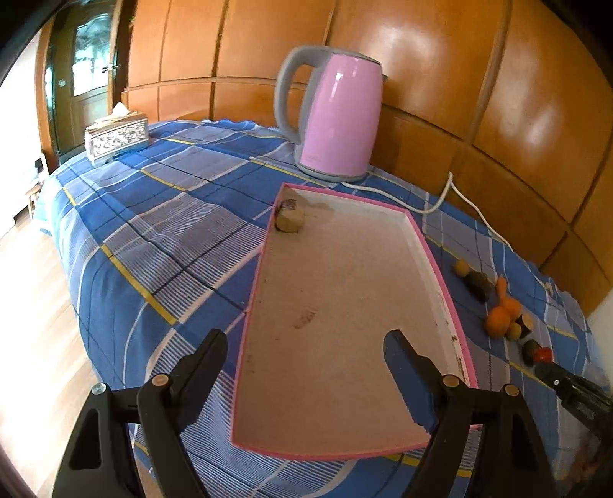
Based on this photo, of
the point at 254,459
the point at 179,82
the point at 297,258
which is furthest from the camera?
the point at 179,82

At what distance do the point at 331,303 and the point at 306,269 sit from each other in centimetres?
4.5

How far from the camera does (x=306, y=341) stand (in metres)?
0.18

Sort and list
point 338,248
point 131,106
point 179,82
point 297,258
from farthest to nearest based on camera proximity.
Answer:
point 131,106, point 179,82, point 338,248, point 297,258

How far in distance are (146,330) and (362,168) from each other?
406mm

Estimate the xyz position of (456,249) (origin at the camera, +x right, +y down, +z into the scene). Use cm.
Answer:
(25.7, -2.9, 33.6)

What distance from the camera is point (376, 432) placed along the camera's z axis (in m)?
0.13

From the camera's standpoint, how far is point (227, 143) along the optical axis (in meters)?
0.47

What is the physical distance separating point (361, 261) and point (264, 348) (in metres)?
0.14

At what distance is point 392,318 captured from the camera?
0.21 meters

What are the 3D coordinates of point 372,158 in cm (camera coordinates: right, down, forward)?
(16.6, -26.1, 50.9)

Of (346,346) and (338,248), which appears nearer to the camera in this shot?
(346,346)

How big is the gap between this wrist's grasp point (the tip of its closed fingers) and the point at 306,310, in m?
0.07

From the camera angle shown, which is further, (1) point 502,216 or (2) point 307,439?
(1) point 502,216

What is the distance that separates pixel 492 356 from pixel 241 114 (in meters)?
0.81

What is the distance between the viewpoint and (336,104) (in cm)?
30.3

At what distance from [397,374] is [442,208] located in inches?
18.04

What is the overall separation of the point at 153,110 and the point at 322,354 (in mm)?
1163

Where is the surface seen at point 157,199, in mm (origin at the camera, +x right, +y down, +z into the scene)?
(-216, -100, 287)

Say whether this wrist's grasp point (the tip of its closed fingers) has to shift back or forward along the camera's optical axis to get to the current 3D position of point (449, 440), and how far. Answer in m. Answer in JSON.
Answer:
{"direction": "back", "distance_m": 0.089}

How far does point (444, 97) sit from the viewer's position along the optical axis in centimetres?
33.9

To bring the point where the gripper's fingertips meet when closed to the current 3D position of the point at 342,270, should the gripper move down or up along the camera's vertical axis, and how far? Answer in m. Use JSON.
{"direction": "up", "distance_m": 0.031}

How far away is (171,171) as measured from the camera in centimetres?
35.3

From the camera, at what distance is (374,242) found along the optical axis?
0.940 feet

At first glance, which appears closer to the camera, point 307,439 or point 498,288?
point 307,439

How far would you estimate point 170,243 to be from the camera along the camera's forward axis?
0.741ft

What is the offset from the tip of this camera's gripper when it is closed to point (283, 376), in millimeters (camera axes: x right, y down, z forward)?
(-15, 43, 25)
